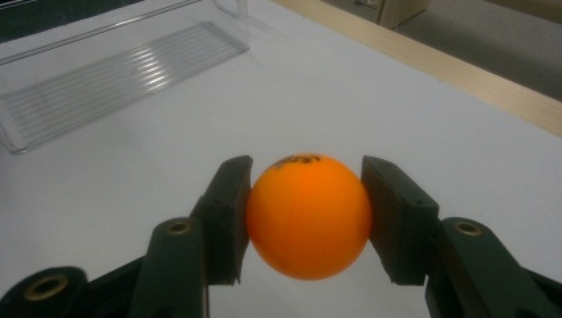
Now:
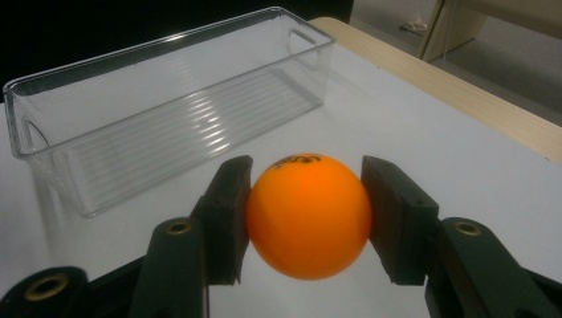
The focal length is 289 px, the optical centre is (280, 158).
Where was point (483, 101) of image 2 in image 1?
[399, 43]
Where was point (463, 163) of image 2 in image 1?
[370, 89]
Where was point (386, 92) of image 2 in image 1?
[309, 37]
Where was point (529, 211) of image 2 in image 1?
[419, 120]
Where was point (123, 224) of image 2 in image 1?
[55, 157]
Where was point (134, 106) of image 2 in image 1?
[62, 58]
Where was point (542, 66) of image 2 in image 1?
[486, 33]
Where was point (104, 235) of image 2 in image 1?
[35, 166]
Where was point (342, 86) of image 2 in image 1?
[269, 34]
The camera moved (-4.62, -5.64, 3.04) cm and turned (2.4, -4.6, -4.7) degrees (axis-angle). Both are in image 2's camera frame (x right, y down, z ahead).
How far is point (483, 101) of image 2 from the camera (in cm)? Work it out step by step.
In image 1: (399, 43)
Lens distortion: small
Corrected for the turn = (399, 43) rotated by (-2.4, 4.6, 4.7) degrees = (434, 64)
Shift in x = 434 - 483 = -49 px
Pixels from centre = 434 - 280 = 154 px
Depth = (focal length · move right - pixels from centre · move ahead) / shift = (289 · (-4.62) - 154 · 3.04) / (-49) = (-1335.18 - 468.16) / (-49) = -1803.34 / (-49) = 36.8 cm
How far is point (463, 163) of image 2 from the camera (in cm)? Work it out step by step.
In image 1: (370, 89)
Lens distortion: small
Corrected for the turn = (370, 89) rotated by (-2.4, 4.6, 4.7) degrees = (400, 109)
Shift in x = 400 - 463 = -63 px
Pixels from centre = 400 - 280 = 120 px
Depth = (focal length · move right - pixels from centre · move ahead) / shift = (289 · (-4.62) - 120 · 3.04) / (-63) = (-1335.18 - 364.8) / (-63) = -1699.98 / (-63) = 27.0 cm
